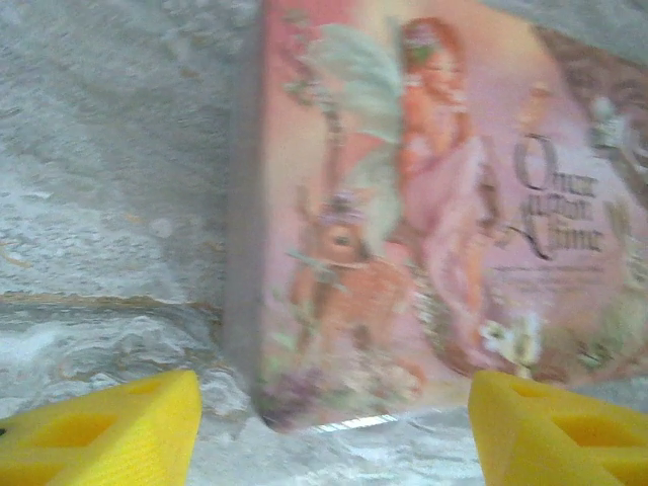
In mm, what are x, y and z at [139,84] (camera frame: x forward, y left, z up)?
(199, 96, 80)

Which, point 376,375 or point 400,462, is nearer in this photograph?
point 376,375

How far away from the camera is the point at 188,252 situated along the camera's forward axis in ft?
0.672

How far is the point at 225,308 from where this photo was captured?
202mm

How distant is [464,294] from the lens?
0.169 m

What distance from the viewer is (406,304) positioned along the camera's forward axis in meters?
0.157

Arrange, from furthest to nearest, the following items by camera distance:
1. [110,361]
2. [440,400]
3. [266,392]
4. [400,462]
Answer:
[400,462]
[110,361]
[440,400]
[266,392]

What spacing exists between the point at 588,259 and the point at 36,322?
268mm

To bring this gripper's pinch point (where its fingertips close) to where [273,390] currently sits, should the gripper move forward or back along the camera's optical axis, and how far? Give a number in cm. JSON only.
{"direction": "forward", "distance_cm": 3.9}

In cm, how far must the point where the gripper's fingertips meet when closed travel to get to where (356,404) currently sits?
5.8

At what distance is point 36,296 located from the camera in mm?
178

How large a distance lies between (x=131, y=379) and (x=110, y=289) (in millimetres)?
45

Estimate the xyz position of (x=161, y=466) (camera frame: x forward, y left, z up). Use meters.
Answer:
(0.075, 0.032, -0.043)

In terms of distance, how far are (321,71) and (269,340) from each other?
97mm

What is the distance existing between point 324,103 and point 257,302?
0.245ft

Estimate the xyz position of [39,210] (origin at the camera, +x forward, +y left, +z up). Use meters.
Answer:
(0.180, 0.132, 0.015)

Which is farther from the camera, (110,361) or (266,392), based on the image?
(110,361)

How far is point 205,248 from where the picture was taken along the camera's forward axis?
0.683 feet

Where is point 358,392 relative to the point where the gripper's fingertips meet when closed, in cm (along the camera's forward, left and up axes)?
(5.3, -1.0, -2.0)

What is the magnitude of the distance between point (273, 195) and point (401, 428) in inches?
7.44

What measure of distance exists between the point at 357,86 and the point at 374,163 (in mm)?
30

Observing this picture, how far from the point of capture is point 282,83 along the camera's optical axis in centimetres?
13.8

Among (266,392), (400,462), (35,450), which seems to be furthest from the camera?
(400,462)

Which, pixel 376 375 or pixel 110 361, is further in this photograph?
pixel 110 361

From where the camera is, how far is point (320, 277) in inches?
5.56

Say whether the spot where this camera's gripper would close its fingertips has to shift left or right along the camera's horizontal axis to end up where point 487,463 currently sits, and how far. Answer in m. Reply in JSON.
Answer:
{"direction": "right", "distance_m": 0.033}

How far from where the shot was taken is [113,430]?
6.5 cm
